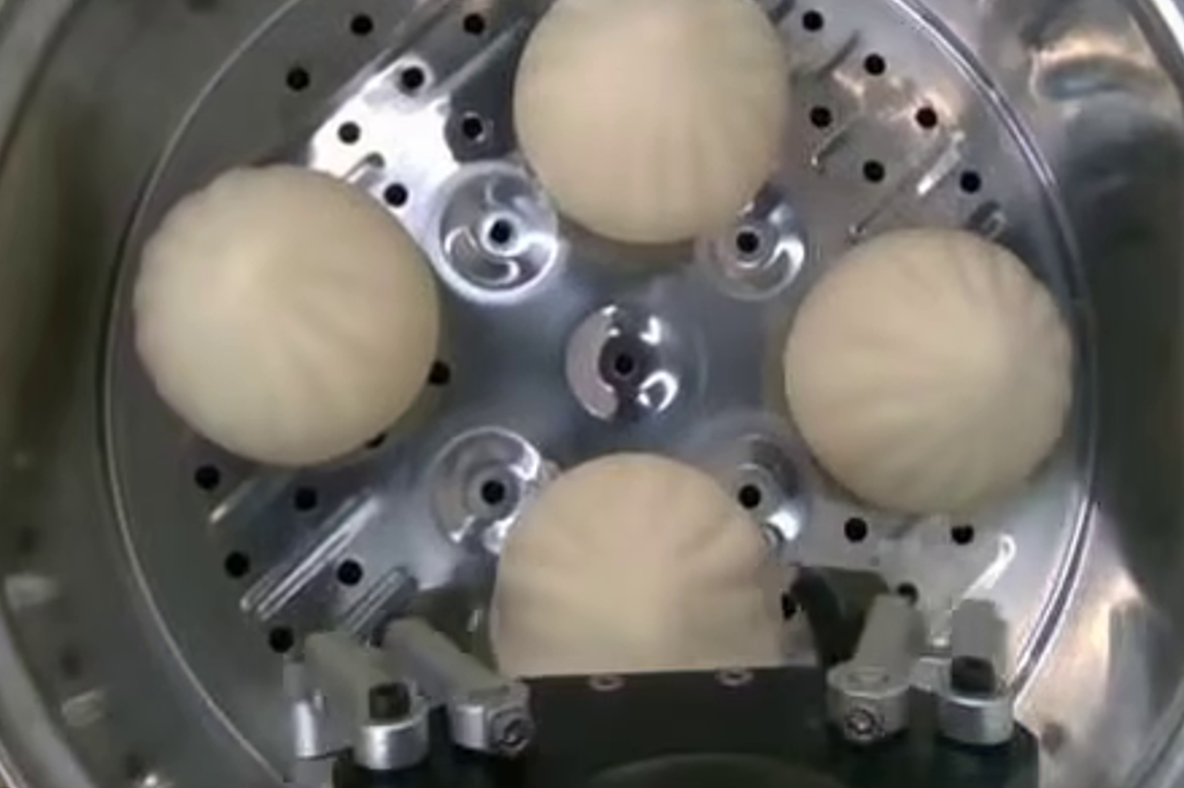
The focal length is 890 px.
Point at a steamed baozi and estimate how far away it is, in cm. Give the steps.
Pixel: (654, 71)
Opposite edges: (516, 98), (786, 98)
Size in pixels = 786 - 516 = 270 px
Real size ≈ 6.8 cm
Distance from the camera = focal length · real size / size in pixels = 890 · 6.8 / 270 = 22.4 cm
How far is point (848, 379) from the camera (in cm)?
21.6
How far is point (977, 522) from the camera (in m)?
0.251
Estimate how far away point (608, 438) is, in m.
0.247
